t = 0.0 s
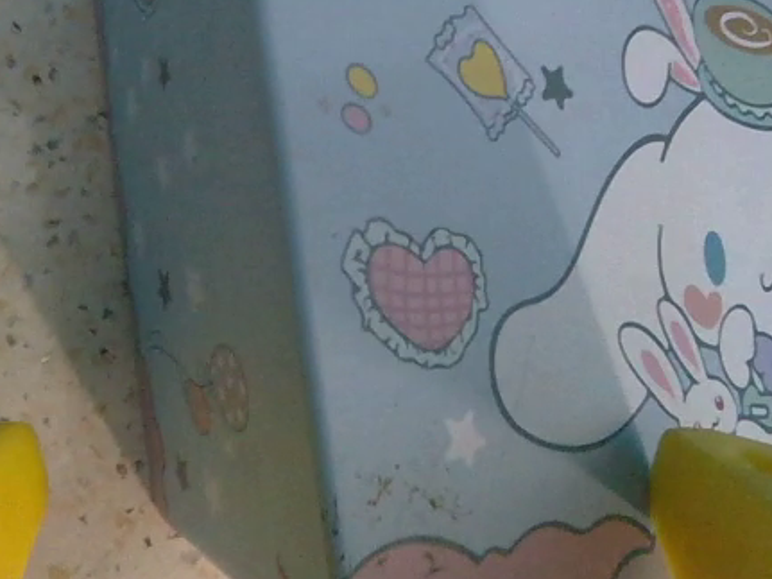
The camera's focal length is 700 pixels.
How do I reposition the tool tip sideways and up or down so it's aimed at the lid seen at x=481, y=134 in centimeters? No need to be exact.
Right 2 cm / up 4 cm
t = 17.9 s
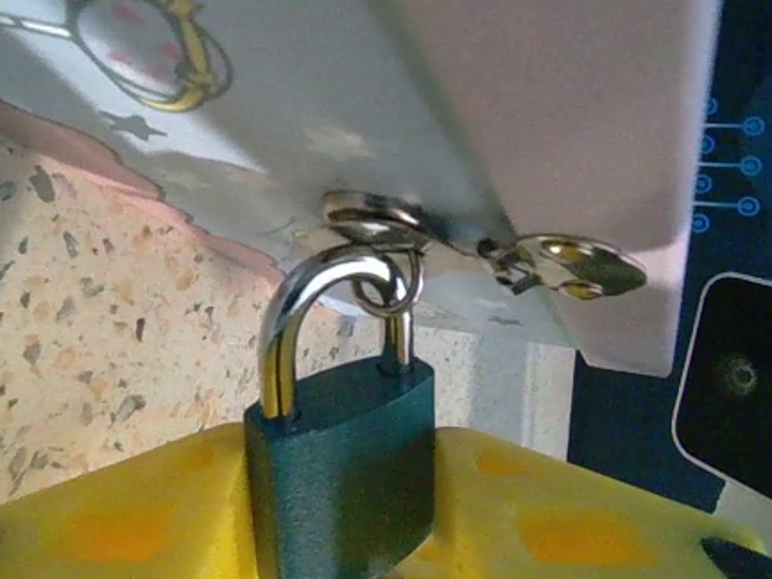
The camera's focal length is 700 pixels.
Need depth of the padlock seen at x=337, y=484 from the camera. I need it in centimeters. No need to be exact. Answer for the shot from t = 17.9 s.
About 8 cm
